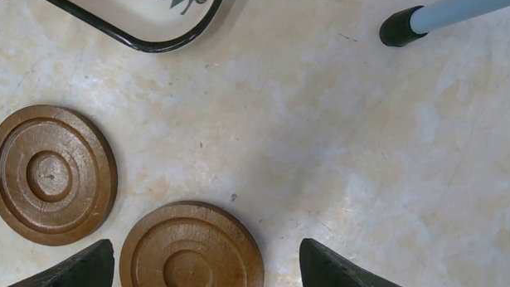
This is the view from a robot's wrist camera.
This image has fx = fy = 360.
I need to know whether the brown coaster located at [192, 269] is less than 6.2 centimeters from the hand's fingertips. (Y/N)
N
